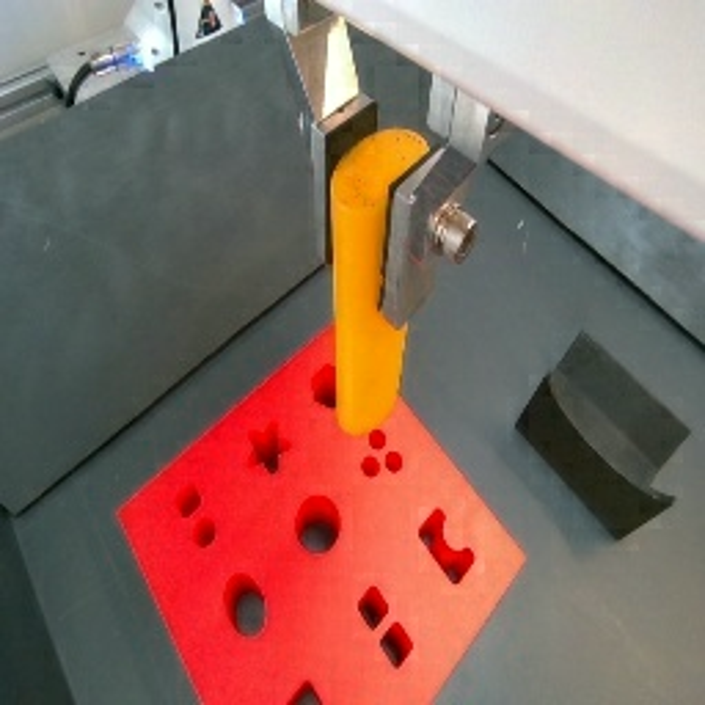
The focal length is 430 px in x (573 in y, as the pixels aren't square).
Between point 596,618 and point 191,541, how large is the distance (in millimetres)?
340

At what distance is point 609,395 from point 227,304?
1.319ft

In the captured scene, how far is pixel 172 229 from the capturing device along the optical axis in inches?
16.39

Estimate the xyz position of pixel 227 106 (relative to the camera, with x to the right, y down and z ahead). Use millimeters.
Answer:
(-118, -189, 433)

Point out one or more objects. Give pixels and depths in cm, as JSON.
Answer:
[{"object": "red block", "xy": [320, 524], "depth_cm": 37.4}]

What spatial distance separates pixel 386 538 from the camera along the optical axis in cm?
33.7

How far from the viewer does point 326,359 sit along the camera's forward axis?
406 millimetres

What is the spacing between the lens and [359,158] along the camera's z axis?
0.425ft

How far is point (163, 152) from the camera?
0.41m

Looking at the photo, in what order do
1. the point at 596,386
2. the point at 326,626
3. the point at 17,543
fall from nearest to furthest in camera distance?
the point at 326,626, the point at 17,543, the point at 596,386

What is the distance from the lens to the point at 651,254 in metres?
0.51

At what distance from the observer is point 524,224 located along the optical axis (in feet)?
1.87

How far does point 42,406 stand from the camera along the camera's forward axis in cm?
37.3

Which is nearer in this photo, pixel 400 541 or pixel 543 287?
pixel 400 541

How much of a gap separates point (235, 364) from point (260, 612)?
0.19 m

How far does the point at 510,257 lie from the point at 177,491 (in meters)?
0.43

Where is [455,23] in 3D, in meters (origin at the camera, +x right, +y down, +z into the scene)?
(0.019, -0.042, 0.071)

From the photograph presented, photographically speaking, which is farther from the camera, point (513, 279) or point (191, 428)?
point (513, 279)
